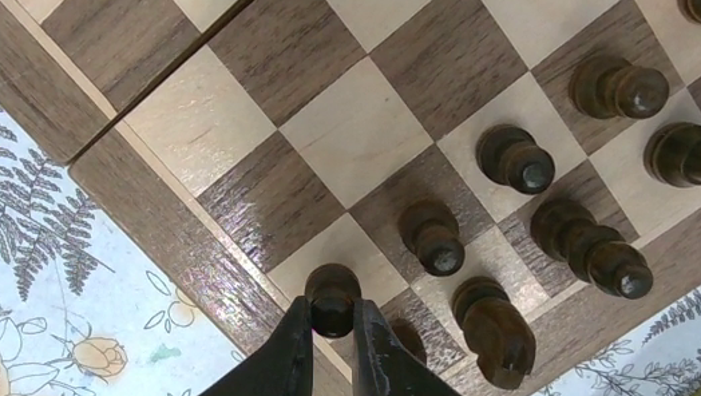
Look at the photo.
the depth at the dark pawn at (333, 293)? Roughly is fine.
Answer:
15 cm
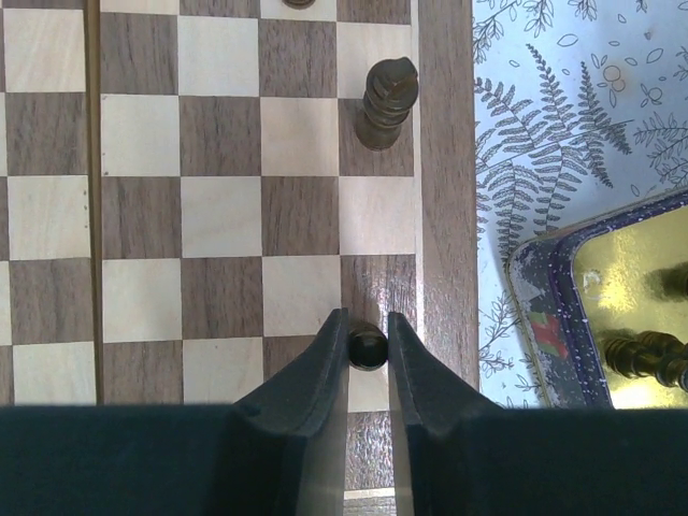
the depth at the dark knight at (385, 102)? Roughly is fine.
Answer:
14 cm
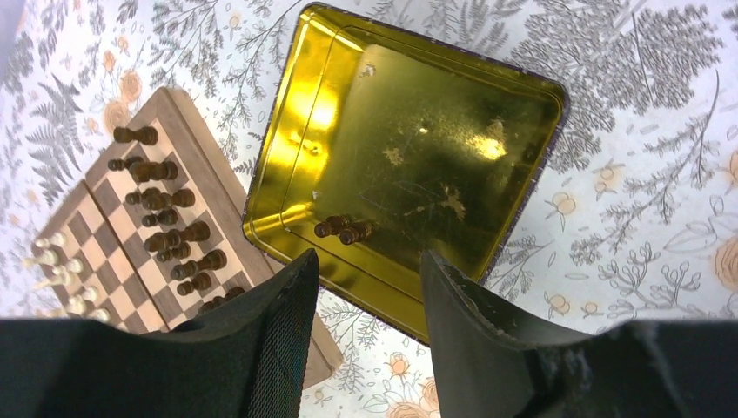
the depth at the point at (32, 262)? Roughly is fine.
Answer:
43 cm
